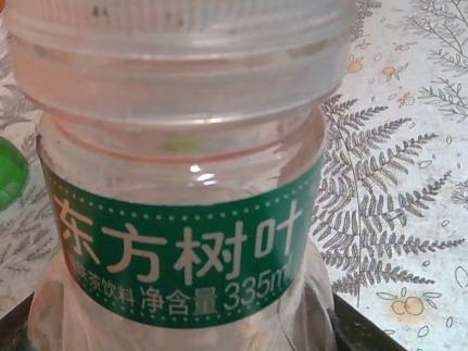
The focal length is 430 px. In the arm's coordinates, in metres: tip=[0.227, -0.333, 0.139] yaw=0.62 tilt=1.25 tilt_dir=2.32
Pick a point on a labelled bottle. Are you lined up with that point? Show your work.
Labelled bottle: at (179, 26)
Going straight down, the gripper lands at: (181, 302)
Error right in the image ~ 0.021 m
Error up in the image ~ 0.016 m
Image right, in the arm's axes = (cos(yaw), sin(yaw)) = (cos(0.62), sin(0.62)) = (0.814, 0.581)
Image up, in the arm's axes = (-sin(yaw), cos(yaw)) = (-0.581, 0.814)
Move = error right * image right + error up * image up = 0.021 * (0.814, 0.581) + 0.016 * (-0.581, 0.814) = (0.008, 0.025) m
New position = tip + move = (0.227, -0.333) + (0.008, 0.025) = (0.235, -0.308) m
Length of the move = sqrt(0.008**2 + 0.025**2) = 0.026 m
Lined up (within 0.02 m)? 0.026 >= 0.02, so no
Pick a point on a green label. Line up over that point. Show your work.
Green label: at (197, 265)
Going straight down, the gripper lands at: (181, 302)
Error right in the image ~ 0.013 m
Error up in the image ~ -0.007 m (measured in the arm's xy plane; from this camera angle, the point appears above the landing spot)
Image right, in the arm's axes = (cos(yaw), sin(yaw)) = (cos(0.62), sin(0.62)) = (0.814, 0.581)
Image up, in the arm's axes = (-sin(yaw), cos(yaw)) = (-0.581, 0.814)
Move = error right * image right + error up * image up = 0.013 * (0.814, 0.581) + (-0.007) * (-0.581, 0.814) = (0.015, 0.002) m
New position = tip + move = (0.227, -0.333) + (0.015, 0.002) = (0.242, -0.331) m
Length of the move = sqrt(0.015**2 + 0.002**2) = 0.015 m
Already lined up (within 0.02 m)? 0.015 < 0.02, so yes
